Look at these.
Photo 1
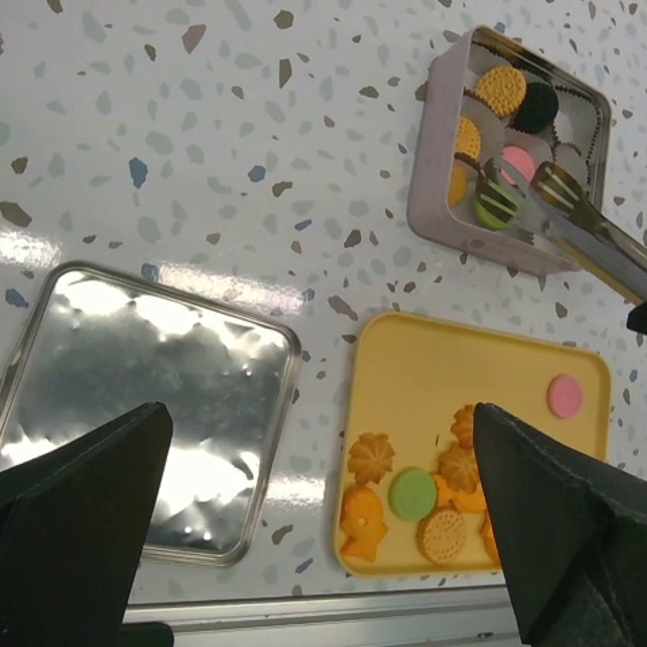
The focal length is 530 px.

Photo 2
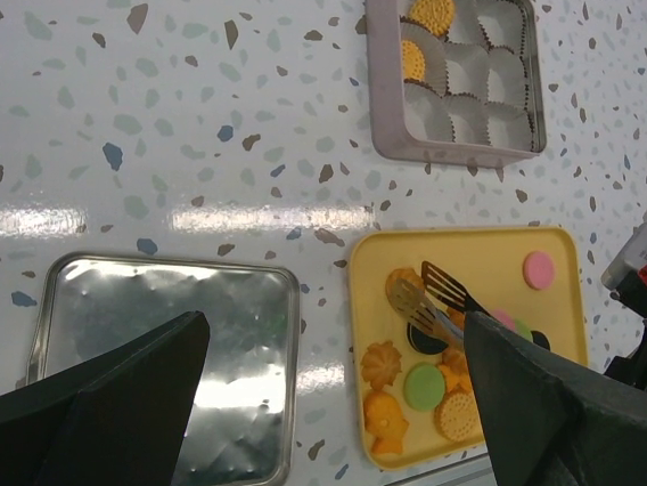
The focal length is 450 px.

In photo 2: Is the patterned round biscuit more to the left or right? Right
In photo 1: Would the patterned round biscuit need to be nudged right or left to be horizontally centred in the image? Left
